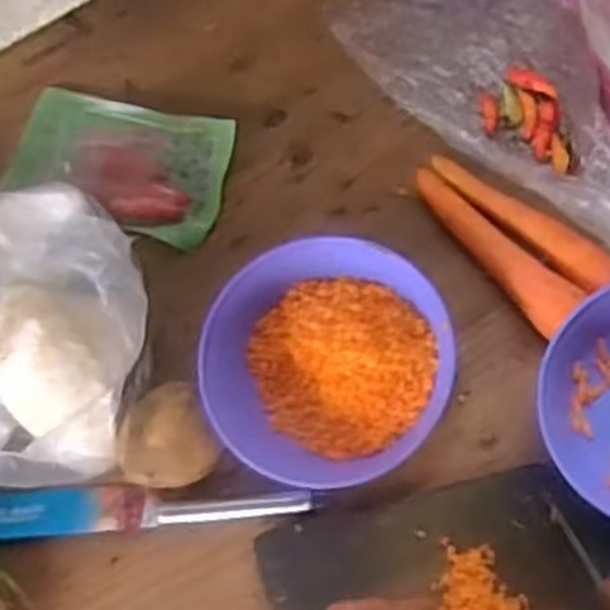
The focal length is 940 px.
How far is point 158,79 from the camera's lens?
69.3cm

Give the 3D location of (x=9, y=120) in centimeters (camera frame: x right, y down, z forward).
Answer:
(-20.3, -12.8, 70.7)

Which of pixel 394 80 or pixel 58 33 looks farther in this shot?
pixel 58 33

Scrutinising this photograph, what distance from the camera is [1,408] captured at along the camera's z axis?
58.8 cm

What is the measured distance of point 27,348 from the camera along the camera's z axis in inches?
22.75

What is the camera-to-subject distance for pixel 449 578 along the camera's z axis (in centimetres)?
53.6

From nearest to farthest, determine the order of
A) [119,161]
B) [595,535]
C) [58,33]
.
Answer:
[595,535] → [119,161] → [58,33]

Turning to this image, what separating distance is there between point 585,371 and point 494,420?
2.55 inches

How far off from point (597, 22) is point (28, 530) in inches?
18.69

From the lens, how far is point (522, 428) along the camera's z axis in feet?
1.844

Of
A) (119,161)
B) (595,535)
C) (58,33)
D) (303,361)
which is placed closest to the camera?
(595,535)

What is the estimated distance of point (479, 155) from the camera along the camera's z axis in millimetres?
615

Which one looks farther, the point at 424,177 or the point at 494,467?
the point at 424,177

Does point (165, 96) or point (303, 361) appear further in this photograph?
point (165, 96)

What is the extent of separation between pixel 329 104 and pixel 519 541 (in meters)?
0.324

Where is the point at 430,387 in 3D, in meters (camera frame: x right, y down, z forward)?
(0.076, 0.050, 0.557)

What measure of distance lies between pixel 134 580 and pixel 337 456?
143mm

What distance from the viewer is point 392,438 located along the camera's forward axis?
1.836ft

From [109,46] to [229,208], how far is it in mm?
163

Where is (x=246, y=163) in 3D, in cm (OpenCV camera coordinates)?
(-3.8, -9.6, 66.0)

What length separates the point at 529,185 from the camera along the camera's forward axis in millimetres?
590

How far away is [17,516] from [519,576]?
1.013 feet

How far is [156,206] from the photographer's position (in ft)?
2.112
